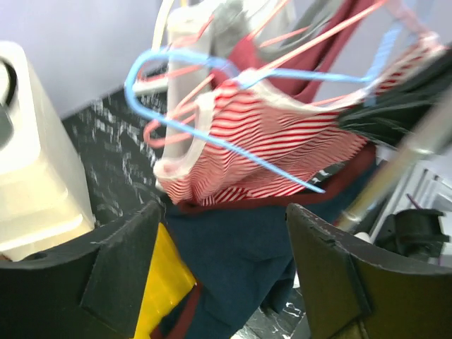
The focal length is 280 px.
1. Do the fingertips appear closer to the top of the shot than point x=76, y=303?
Yes
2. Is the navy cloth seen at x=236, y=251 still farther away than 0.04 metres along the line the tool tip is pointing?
Yes
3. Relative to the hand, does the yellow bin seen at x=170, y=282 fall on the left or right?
Left
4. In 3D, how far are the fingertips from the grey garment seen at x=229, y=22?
22.3 centimetres
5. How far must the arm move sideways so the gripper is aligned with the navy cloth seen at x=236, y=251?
Right 1.5 centimetres
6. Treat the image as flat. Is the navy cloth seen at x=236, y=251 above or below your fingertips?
Below
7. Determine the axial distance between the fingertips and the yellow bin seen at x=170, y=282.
8.8 centimetres
